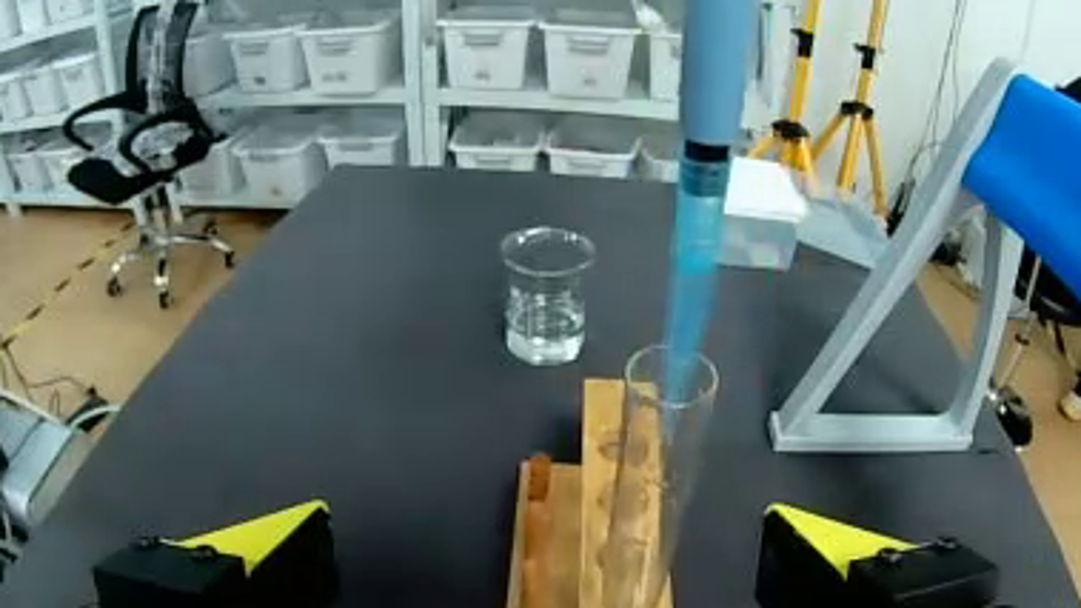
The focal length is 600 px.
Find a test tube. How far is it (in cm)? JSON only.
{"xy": [683, 406], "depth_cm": 12.2}
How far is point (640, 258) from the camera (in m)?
0.572
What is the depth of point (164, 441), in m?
0.353
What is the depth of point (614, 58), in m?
1.676
